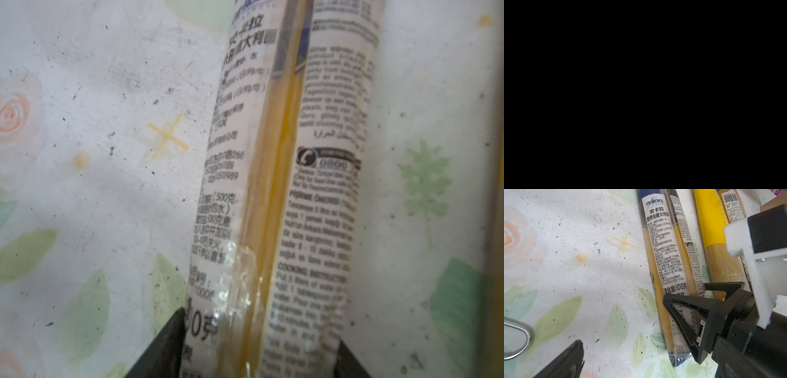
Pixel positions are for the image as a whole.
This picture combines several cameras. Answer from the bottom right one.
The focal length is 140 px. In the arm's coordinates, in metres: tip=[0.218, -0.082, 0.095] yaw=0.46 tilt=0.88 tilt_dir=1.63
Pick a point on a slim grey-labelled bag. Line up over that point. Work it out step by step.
Slim grey-labelled bag: pixel (732, 204)
Where the gripper would land: (619, 337)
Gap right in the picture ≈ 0.247 m
Gap up in the picture ≈ 0.263 m
Picture right, in the arm's axes = (cos(yaw), sin(yaw)) = (cos(0.46), sin(0.46)) = (0.896, 0.444)
Picture up, in the arm's axes = (-sin(yaw), cos(yaw)) = (-0.444, 0.896)
Move = gap right × picture right + gap up × picture up = 0.247 × (0.896, 0.444) + 0.263 × (-0.444, 0.896) = (0.105, 0.345) m
Goal = tip + move = (0.218, -0.082) + (0.105, 0.345) = (0.323, 0.263) m
Distance to move = √(0.105² + 0.345²) = 0.361 m
Lined up before moving (within 0.02 m)? 0.361 ≥ 0.02, so no
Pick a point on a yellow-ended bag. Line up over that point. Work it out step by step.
Yellow-ended bag: pixel (711, 217)
Where the gripper would land: (619, 337)
Gap right in the picture ≈ 0.166 m
Gap up in the picture ≈ 0.202 m
Picture right, in the arm's axes = (cos(yaw), sin(yaw)) = (cos(0.46), sin(0.46)) = (0.896, 0.444)
Picture up, in the arm's axes = (-sin(yaw), cos(yaw)) = (-0.444, 0.896)
Move = gap right × picture right + gap up × picture up = 0.166 × (0.896, 0.444) + 0.202 × (-0.444, 0.896) = (0.059, 0.255) m
Goal = tip + move = (0.218, -0.082) + (0.059, 0.255) = (0.277, 0.173) m
Distance to move = √(0.059² + 0.255²) = 0.262 m
Lined up before moving (within 0.02 m)? 0.262 ≥ 0.02, so no
